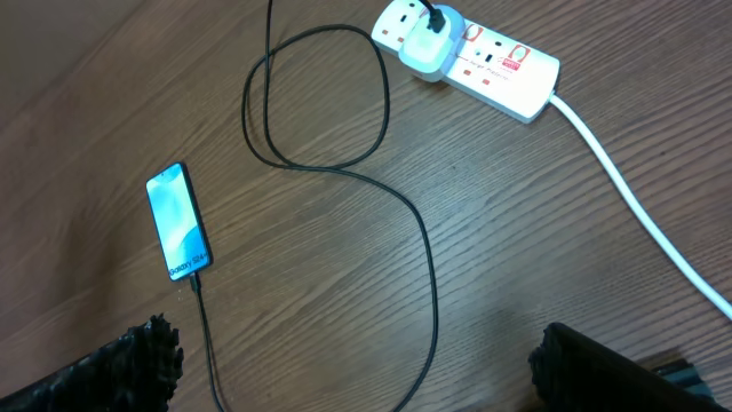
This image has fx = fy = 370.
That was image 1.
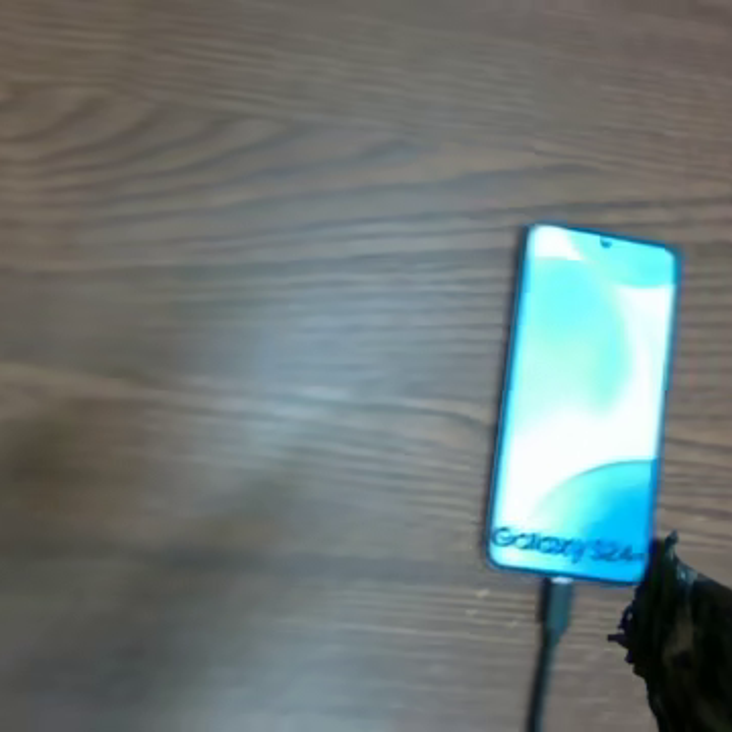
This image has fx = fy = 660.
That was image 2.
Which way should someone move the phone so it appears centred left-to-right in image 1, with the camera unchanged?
Right.

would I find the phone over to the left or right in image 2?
Right.

